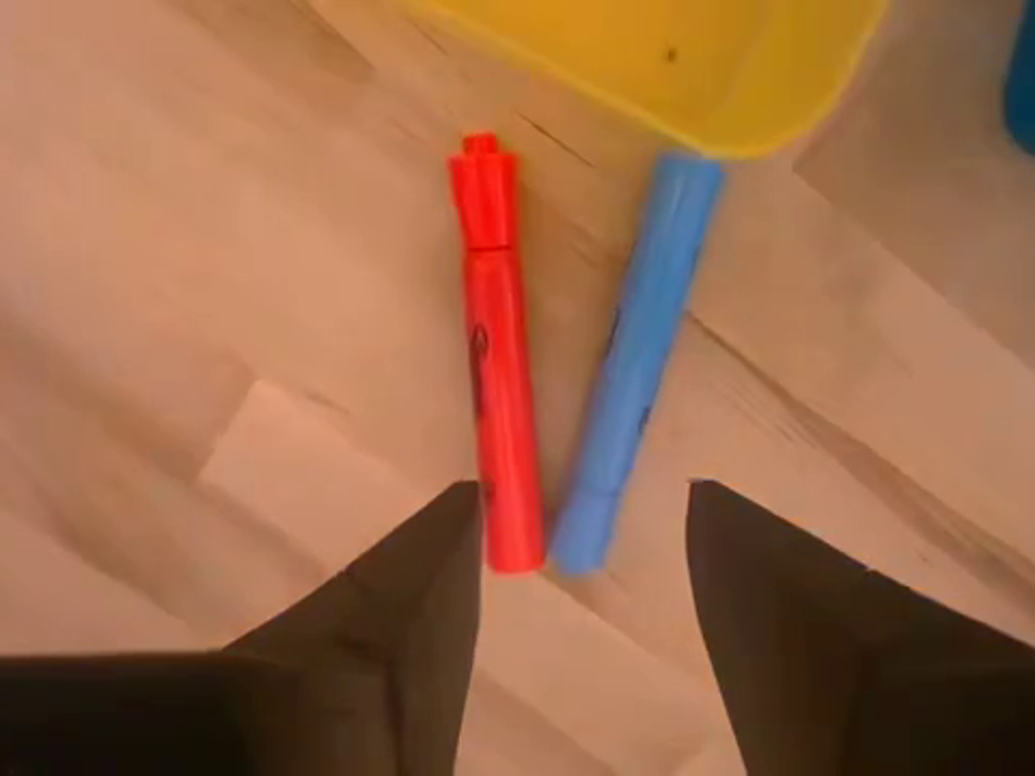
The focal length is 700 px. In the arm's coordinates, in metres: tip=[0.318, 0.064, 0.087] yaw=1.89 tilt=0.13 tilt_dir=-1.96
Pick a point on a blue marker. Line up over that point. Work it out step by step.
Blue marker: pixel (686, 186)
Going straight down, the gripper lands at: (594, 370)
Error right in the picture ≈ 0.022 m
Error up in the picture ≈ 0.050 m
Picture right, in the arm's axes = (cos(yaw), sin(yaw)) = (cos(1.89), sin(1.89)) = (-0.314, 0.949)
Picture up, in the arm's axes = (-sin(yaw), cos(yaw)) = (-0.949, -0.314)
Move = error right × picture right + error up × picture up = 0.022 × (-0.314, 0.949) + 0.050 × (-0.949, -0.314) = (-0.054, 0.005) m
Target = tip + move = (0.318, 0.064) + (-0.054, 0.005) = (0.264, 0.069) m
Length of the move = √((-0.054)² + 0.005²) = 0.054 m
Lined up before the move (within 0.02 m)? 0.054 ≥ 0.02, so no
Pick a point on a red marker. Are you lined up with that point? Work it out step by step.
Red marker: pixel (484, 169)
Going straight down, the gripper lands at: (594, 370)
Error right in the picture ≈ -0.030 m
Error up in the picture ≈ 0.054 m
Picture right, in the arm's axes = (cos(yaw), sin(yaw)) = (cos(1.89), sin(1.89)) = (-0.314, 0.949)
Picture up, in the arm's axes = (-sin(yaw), cos(yaw)) = (-0.949, -0.314)
Move = error right × picture right + error up × picture up = -0.030 × (-0.314, 0.949) + 0.054 × (-0.949, -0.314) = (-0.042, -0.045) m
Target = tip + move = (0.318, 0.064) + (-0.042, -0.045) = (0.276, 0.019) m
Length of the move = √((-0.042)² + (-0.045)²) = 0.062 m
Lined up (within 0.02 m)? 0.062 ≥ 0.02, so no
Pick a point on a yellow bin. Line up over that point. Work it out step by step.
Yellow bin: pixel (725, 67)
Going straight down, the gripper lands at: (594, 370)
Error right in the picture ≈ 0.032 m
Error up in the picture ≈ 0.080 m
Picture right, in the arm's axes = (cos(yaw), sin(yaw)) = (cos(1.89), sin(1.89)) = (-0.314, 0.949)
Picture up, in the arm's axes = (-sin(yaw), cos(yaw)) = (-0.949, -0.314)
Move = error right × picture right + error up × picture up = 0.032 × (-0.314, 0.949) + 0.080 × (-0.949, -0.314) = (-0.086, 0.005) m
Target = tip + move = (0.318, 0.064) + (-0.086, 0.005) = (0.232, 0.069) m
Length of the move = √((-0.086)² + 0.005²) = 0.086 m
Lined up before the move (within 0.02 m)? 0.086 ≥ 0.02, so no
